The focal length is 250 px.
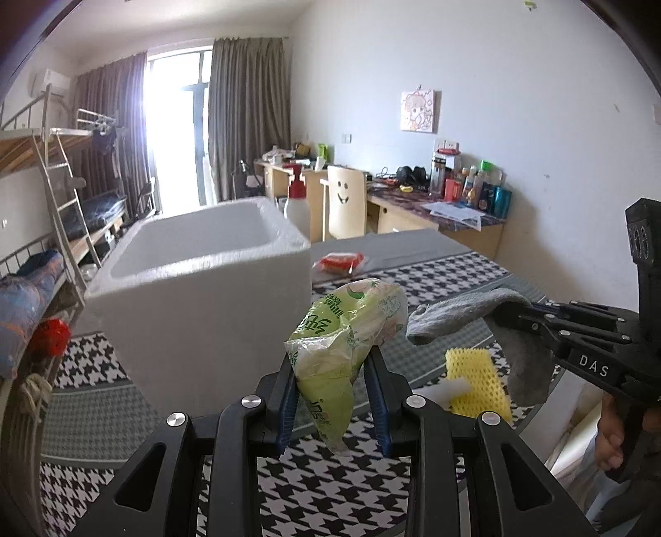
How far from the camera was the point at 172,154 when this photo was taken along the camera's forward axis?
269.9 cm

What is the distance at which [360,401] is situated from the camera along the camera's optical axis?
24.3cm

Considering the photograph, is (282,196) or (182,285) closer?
(182,285)

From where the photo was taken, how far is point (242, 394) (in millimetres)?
212

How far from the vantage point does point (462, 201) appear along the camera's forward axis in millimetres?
1122

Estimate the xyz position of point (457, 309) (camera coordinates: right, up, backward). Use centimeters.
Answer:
(9.2, -1.6, -17.3)

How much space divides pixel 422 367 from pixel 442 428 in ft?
0.776

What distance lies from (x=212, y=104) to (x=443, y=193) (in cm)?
325.8

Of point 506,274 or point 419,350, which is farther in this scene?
point 506,274

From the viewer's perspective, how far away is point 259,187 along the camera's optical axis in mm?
2860

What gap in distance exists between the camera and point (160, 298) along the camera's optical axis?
0.134 meters

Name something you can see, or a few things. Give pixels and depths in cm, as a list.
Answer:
- green tissue pack (343, 326): 10.9 cm
- yellow sponge (475, 380): 24.4 cm
- white foam box (198, 289): 14.5 cm
- sock (455, 314): 17.1 cm

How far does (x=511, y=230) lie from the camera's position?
1.011 m

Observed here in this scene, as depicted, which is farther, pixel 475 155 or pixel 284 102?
pixel 284 102

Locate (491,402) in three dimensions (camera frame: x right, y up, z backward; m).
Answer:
(0.172, -0.124, -0.215)

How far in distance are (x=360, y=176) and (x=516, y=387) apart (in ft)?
3.523

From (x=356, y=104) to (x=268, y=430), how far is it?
7.758 ft

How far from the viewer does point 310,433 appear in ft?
0.687
